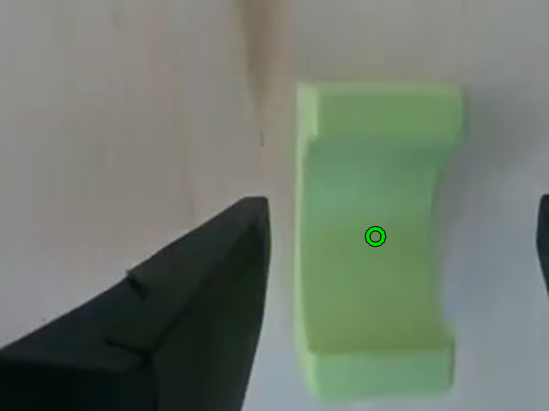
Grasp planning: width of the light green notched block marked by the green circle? 31 millimetres.
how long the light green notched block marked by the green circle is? 65 millimetres.
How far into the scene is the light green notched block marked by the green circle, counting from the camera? 137 millimetres.
